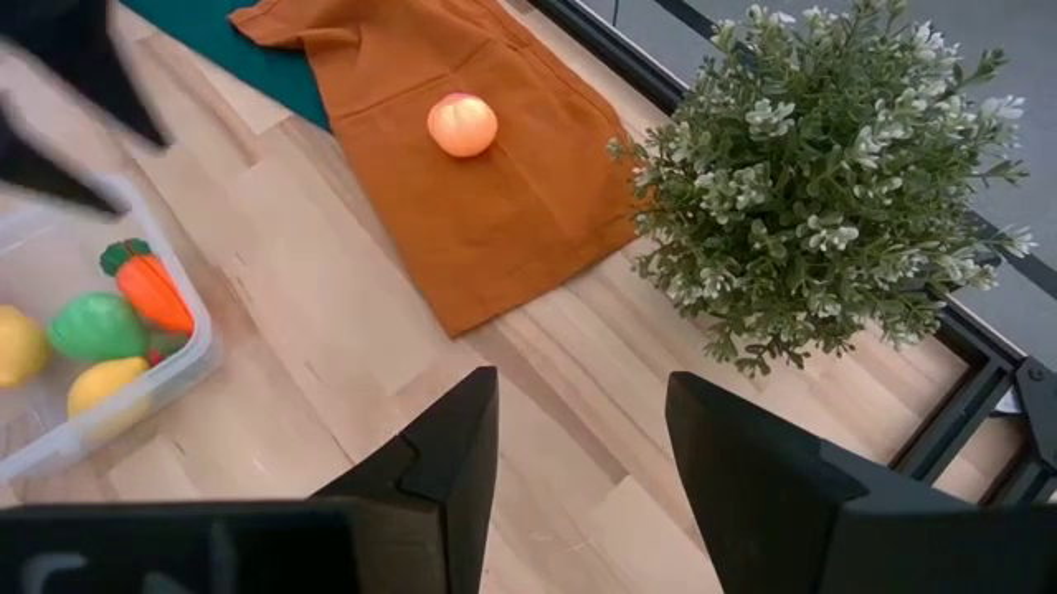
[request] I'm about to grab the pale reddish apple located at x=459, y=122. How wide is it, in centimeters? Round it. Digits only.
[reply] 5
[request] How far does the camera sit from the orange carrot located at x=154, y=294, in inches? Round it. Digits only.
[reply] 15
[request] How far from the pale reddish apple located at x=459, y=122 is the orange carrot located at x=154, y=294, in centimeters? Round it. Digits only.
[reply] 26
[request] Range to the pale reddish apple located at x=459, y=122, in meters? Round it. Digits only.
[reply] 0.43
